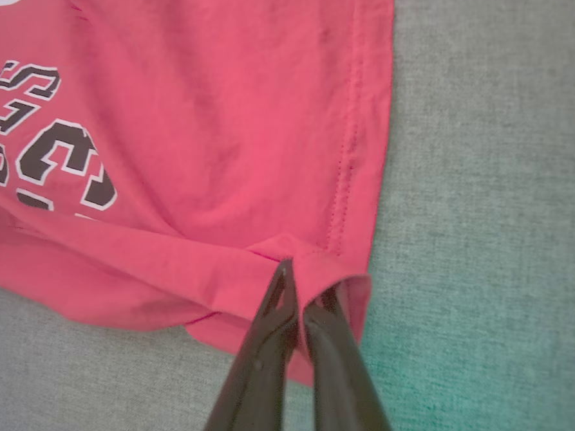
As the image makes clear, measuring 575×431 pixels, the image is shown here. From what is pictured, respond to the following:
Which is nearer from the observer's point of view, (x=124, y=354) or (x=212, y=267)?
(x=212, y=267)

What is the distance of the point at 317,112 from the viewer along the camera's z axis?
0.14m

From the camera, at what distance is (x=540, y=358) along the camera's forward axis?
0.322 feet

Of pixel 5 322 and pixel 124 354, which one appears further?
pixel 5 322

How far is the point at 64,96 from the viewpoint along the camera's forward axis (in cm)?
19.1

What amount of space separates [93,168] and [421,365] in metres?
0.18

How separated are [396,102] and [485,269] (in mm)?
74

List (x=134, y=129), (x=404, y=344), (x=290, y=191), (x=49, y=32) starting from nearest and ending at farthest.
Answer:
1. (x=404, y=344)
2. (x=290, y=191)
3. (x=134, y=129)
4. (x=49, y=32)

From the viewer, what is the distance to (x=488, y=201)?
0.372ft

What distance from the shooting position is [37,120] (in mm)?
195

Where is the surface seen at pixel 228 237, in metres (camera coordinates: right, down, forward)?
(-0.026, 0.010, 0.139)

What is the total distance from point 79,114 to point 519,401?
24.2 centimetres

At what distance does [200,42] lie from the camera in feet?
0.55

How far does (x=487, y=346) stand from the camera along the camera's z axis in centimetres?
10.4

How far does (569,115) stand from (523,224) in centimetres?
4.4

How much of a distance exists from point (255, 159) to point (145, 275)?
0.07 meters

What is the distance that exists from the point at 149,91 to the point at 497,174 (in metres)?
0.17

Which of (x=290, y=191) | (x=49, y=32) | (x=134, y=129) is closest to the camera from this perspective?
(x=290, y=191)

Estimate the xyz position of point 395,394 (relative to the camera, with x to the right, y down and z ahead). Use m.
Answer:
(0.039, 0.065, 0.109)

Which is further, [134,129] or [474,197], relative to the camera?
[134,129]

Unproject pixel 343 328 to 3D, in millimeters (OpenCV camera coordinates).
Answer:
(13, 27, 73)

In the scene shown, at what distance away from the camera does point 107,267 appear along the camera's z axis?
150 millimetres

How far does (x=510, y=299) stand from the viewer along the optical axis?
0.10 metres
